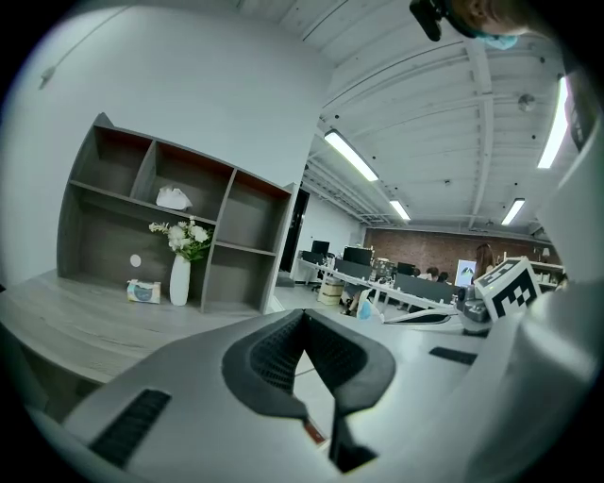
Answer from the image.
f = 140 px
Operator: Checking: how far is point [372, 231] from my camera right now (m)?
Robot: 5.31
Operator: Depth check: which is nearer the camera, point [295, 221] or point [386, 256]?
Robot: point [295, 221]
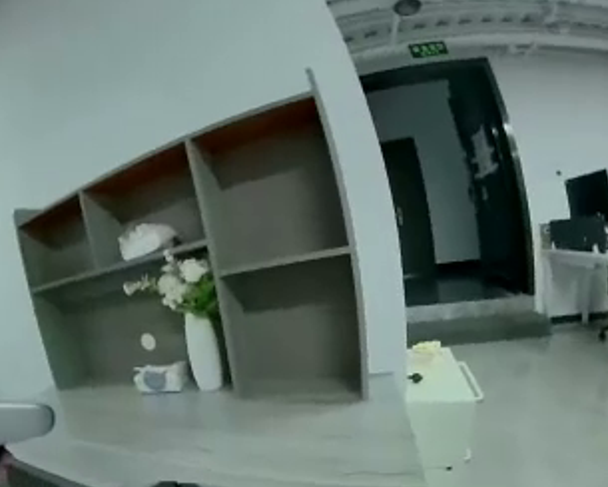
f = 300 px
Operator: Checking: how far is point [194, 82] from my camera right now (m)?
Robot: 0.70
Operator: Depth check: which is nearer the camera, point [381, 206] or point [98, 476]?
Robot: point [98, 476]
